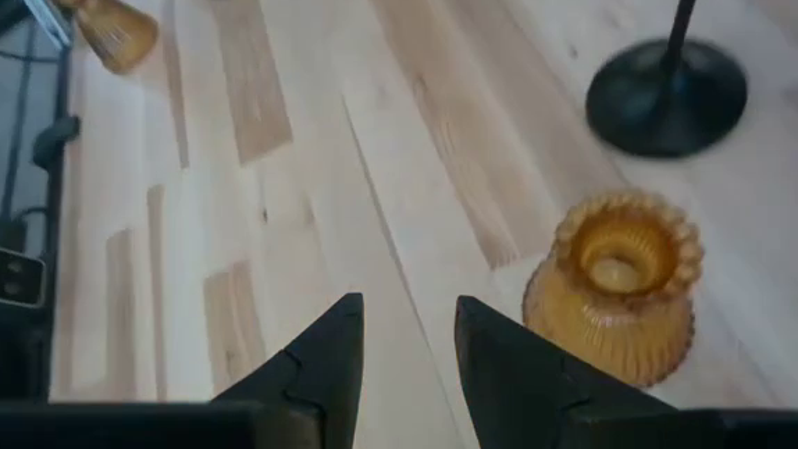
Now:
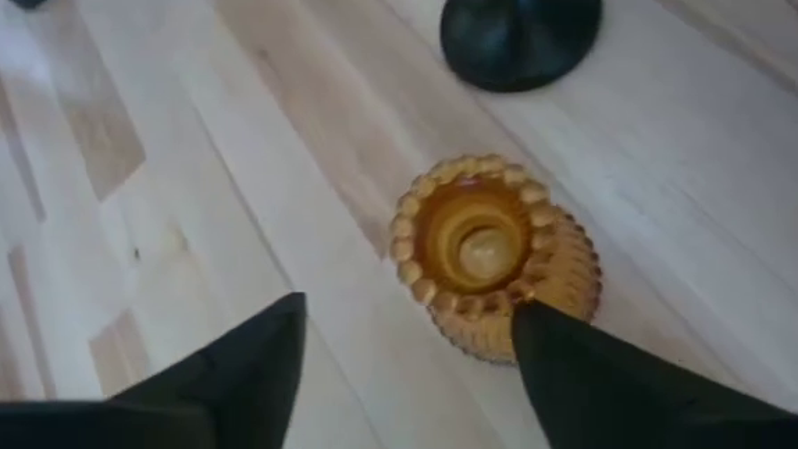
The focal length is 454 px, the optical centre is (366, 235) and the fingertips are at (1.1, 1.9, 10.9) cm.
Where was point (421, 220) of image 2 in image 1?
[582, 231]
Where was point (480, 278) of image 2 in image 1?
[606, 287]
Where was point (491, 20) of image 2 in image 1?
[641, 93]
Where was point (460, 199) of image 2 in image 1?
[612, 226]
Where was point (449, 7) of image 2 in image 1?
[603, 76]
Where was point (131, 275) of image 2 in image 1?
[256, 232]
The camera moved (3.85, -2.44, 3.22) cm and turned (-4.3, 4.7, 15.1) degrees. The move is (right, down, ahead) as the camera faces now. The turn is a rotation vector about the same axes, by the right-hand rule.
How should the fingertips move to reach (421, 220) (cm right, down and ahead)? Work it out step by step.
Same point in image 1: (582, 231)
Lens distortion: small
Corrected for the turn = (582, 231) rotated by (4.3, -4.7, -15.1) degrees = (527, 148)
Parallax in x = 527 - 421 = 106 px
Pixels from centre = 527 - 366 = 161 px
Depth = (focal length × move right - pixels from centre × move ahead) / parallax = (454 × 3.85 - 161 × 3.22) / 106 = (1747.9 - 518.42) / 106 = 1229.48 / 106 = 11.6 cm
Right of the camera = (x - centre x) × depth / focal length = (421 - 366) × 11.6 / 454 = 1.4 cm
Down from the camera = (y - centre y) × depth / focal length = (220 - 235) × 11.6 / 454 = -0.4 cm
From the fingertips = (right, down, depth) - fingertips = (1.4, -0.4, 11.6) - (1.1, 1.9, 10.9) = (0.3, -2.3, 0.7) cm
If I closed now, would that point be between the fingertips? no
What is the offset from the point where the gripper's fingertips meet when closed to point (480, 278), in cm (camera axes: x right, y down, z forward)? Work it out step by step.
Same point in image 1: (606, 287)
Lens distortion: small
Corrected for the turn = (606, 287) rotated by (4.3, -4.7, -15.1) degrees = (561, 195)
Parallax in y = 195 - 278 = -83 px
Pixels from centre = 195 - 235 = -40 px
Depth = (focal length × move down - pixels from centre × move ahead) / parallax = (454 × (-2.44) - (-40) × 3.22) / (-83) = (-1107.76 - (-128.8)) / (-83) = -978.96 / (-83) = 11.8 cm
Right of the camera = (x - centre x) × depth / focal length = (480 - 366) × 11.8 / 454 = 3.0 cm
Down from the camera = (y - centre y) × depth / focal length = (278 - 235) × 11.8 / 454 = 1.1 cm
From the fingertips = (right, down, depth) - fingertips = (3.0, 1.1, 11.8) - (1.1, 1.9, 10.9) = (1.9, -0.8, 0.9) cm
If I closed now, would that point be between the fingertips? maybe
